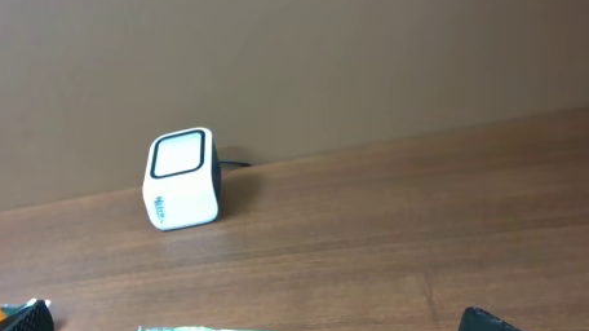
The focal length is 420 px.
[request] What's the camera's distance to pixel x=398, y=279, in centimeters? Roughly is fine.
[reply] 37 cm
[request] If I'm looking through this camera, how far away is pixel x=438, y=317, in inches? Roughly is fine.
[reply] 13 in
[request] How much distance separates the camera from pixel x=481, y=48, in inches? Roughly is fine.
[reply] 22 in
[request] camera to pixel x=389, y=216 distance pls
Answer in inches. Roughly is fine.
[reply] 18 in
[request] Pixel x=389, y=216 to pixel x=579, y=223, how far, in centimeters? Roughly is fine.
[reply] 16 cm
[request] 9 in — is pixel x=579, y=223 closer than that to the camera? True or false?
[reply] False
